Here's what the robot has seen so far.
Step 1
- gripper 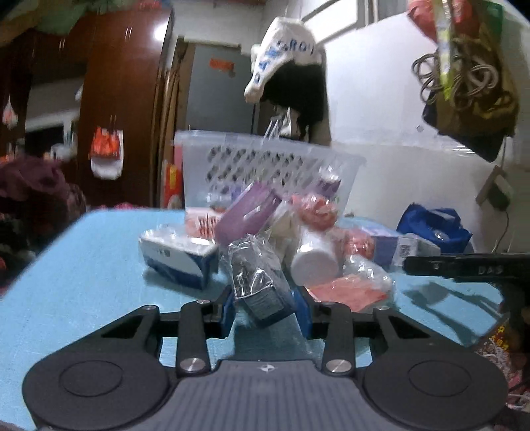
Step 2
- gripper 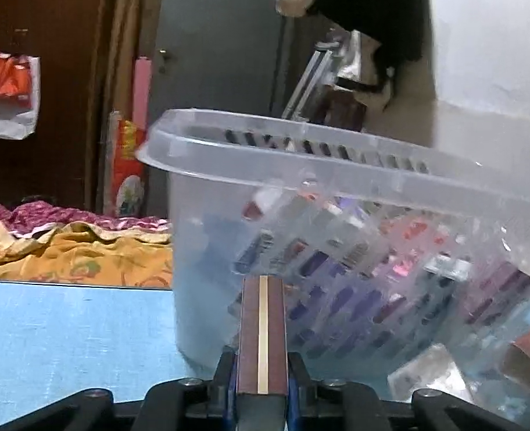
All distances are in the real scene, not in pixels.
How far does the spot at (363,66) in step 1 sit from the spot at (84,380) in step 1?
Approximately 1388 millimetres.
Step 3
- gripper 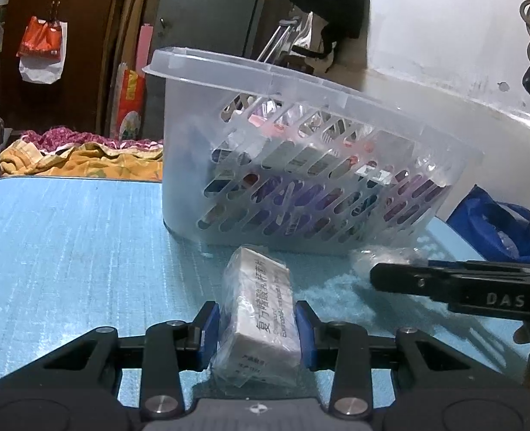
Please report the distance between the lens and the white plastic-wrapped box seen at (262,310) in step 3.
Approximately 136 millimetres.
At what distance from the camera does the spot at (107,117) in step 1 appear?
Close to 1802 millimetres.
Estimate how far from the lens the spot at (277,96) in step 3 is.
Approximately 178 millimetres.
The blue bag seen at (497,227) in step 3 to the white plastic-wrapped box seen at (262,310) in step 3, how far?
Best guess: 773 millimetres.
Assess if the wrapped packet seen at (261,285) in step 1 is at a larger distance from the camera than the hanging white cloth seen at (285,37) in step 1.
nope
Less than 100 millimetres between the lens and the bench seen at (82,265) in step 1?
nope
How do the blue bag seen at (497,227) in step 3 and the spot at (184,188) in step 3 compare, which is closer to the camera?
The spot at (184,188) in step 3, I think.
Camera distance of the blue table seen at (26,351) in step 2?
It's about 221 millimetres away.
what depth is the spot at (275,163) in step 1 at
Approximately 315 millimetres.
